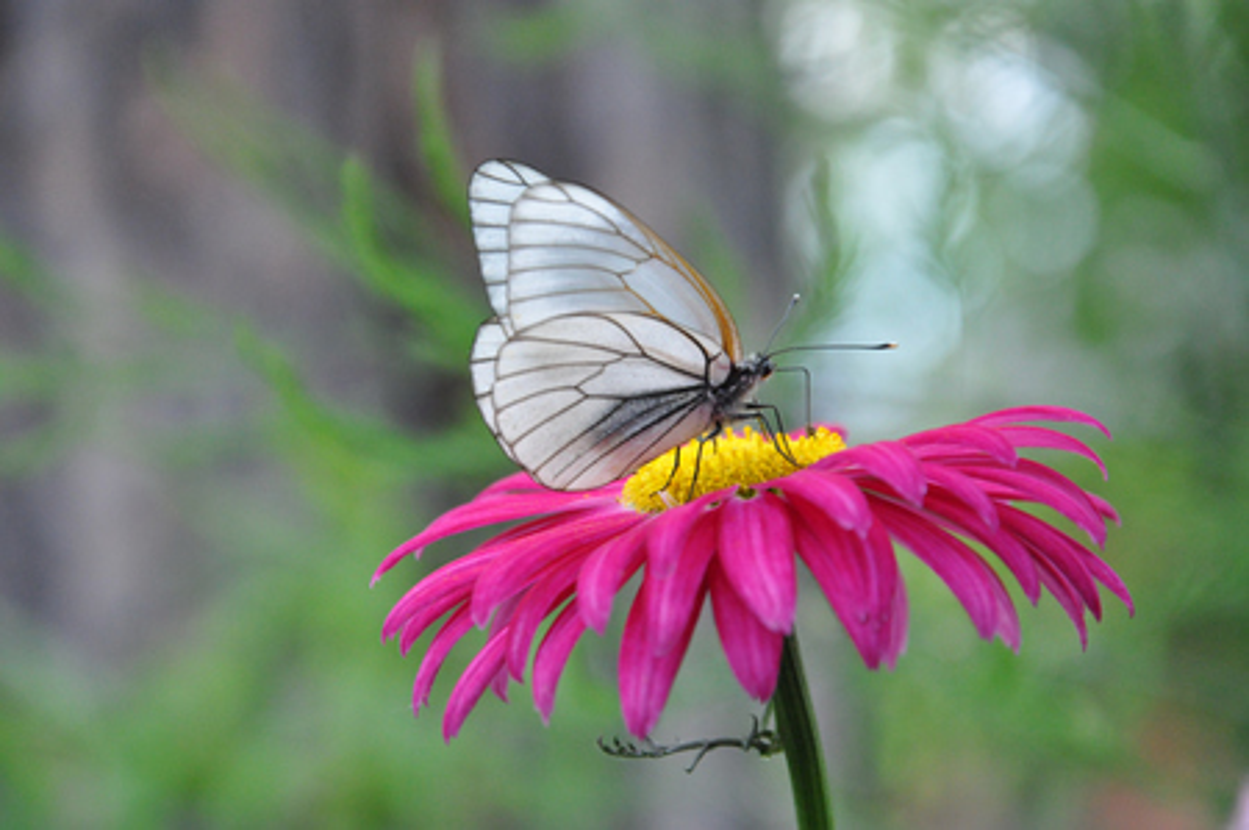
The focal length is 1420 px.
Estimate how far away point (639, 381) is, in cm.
14.5
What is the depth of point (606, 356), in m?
0.143
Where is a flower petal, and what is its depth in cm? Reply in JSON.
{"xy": [481, 517], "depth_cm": 13.1}
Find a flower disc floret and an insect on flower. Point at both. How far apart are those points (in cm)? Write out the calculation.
Flower disc floret: pixel (723, 467), depth: about 13.2 cm
Insect on flower: pixel (595, 334), depth: about 14.1 cm
Offset in the image plane: about 1.8 cm
Depth offset = 14.1 - 13.2 = 0.9 cm
Distance = sqrt(offset in the image plane^2 + depth offset^2) = sqrt(1.8^2 + 0.9^2) = 2.0 cm
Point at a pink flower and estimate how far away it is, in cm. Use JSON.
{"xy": [753, 556], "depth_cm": 10.4}
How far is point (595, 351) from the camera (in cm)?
14.2
